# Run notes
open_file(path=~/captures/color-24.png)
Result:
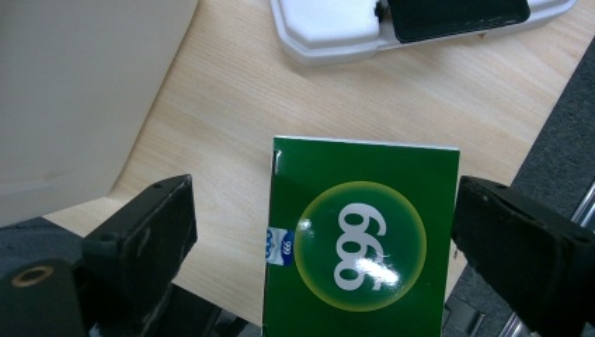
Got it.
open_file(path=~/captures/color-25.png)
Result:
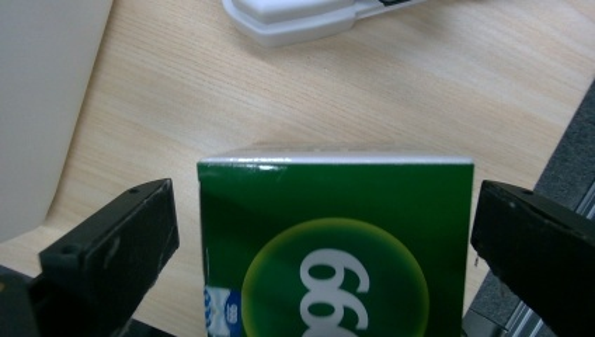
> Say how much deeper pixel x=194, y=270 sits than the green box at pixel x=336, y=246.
87 millimeters
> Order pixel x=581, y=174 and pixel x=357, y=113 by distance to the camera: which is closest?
Pixel x=357, y=113
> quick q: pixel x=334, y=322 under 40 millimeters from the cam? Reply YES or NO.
NO
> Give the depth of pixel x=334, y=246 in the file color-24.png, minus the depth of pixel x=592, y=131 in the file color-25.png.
-608 millimeters
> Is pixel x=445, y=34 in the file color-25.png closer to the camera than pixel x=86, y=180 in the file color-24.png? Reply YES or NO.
YES
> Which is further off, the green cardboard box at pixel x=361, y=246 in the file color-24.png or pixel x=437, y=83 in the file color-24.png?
Pixel x=437, y=83 in the file color-24.png
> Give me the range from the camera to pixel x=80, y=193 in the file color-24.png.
174 millimeters
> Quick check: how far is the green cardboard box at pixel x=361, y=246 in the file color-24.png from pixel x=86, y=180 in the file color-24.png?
157 millimeters
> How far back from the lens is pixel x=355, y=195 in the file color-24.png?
123 millimeters
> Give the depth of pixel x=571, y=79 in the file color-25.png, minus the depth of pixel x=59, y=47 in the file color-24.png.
33 millimeters
